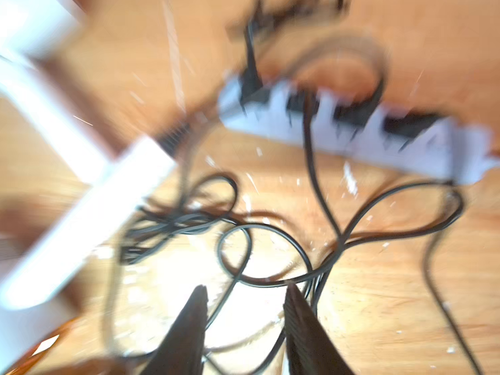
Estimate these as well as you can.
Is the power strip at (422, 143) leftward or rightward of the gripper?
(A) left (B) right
(B)
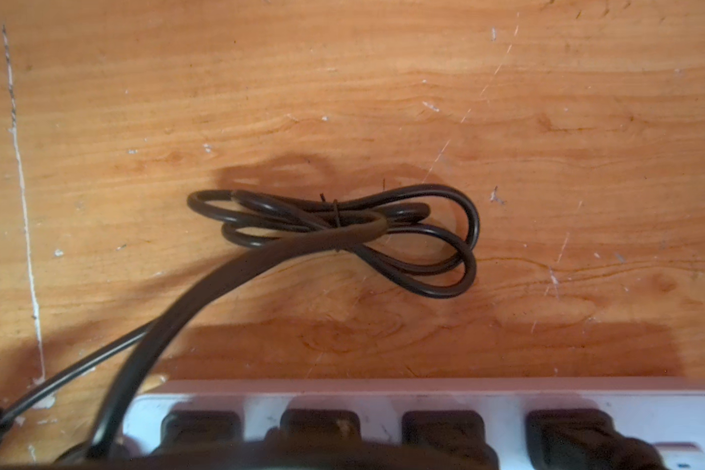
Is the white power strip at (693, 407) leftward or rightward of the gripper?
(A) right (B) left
(A)
